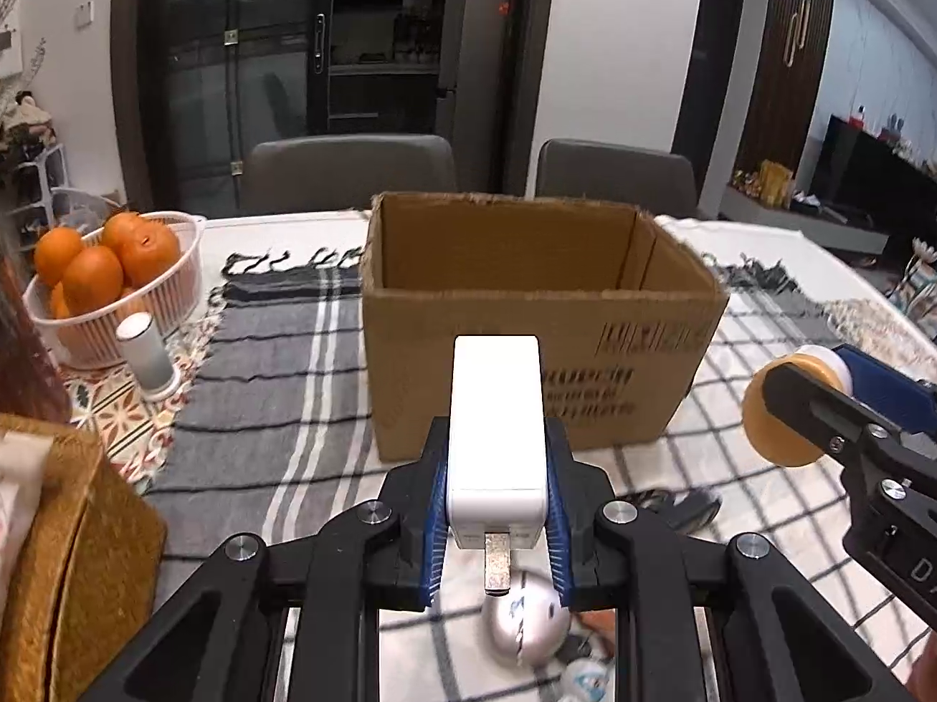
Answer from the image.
If a robot mixed up left and right and fetched what it thought was the left one of the silver ball located at <525, 619> and the small white cylinder located at <145, 355> in this image, which would it bring, the small white cylinder located at <145, 355> or the silver ball located at <525, 619>?

the silver ball

With y measured downward from the top of the image, whose center has the higher y number, the jar located at <772, 438> or the silver ball located at <525, 619>?

the silver ball

Someone told to hand over the right one of the jar located at <772, 438> and the white power adapter located at <497, 426>, as seen in this photo, gives the jar located at <772, 438>. Was that wrong?

no

In standard pixel coordinates, does the small white cylinder located at <145, 355> have a larger x-coordinate than the jar located at <772, 438>?

no

